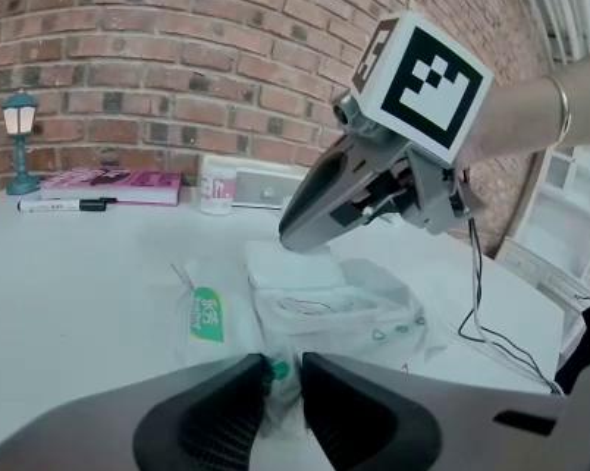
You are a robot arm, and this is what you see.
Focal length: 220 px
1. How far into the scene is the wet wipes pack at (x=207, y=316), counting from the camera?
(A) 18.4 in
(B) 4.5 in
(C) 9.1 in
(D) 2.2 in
B
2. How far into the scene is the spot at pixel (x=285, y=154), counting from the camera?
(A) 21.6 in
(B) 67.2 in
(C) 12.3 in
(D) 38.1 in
A
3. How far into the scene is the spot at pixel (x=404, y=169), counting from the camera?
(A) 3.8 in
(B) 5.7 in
B
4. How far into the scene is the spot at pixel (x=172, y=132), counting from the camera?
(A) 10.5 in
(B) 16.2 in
B
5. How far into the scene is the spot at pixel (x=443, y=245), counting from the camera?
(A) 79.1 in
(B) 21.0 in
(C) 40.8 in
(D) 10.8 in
B
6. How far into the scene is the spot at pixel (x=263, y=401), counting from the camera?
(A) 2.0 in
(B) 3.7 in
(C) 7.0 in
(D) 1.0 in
B
